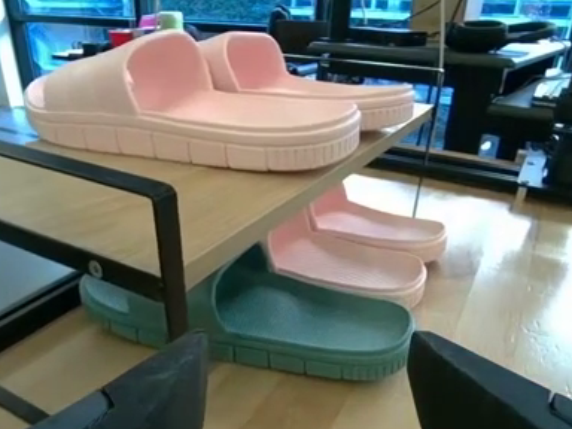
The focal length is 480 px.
The end effector points straight at the shelf board at pixel (x=236, y=204) after shifting 25 millimeters left and 7 millimeters up.
In the gripper's forward direction, the gap from the tips to the light pink slide at pixel (x=368, y=271) measures 301 millimeters.
The light pink slide at pixel (x=368, y=271) lies to the gripper's right.
The along-axis distance from the fingertips to the shelf board at pixel (x=236, y=204) works out to 126 millimeters.
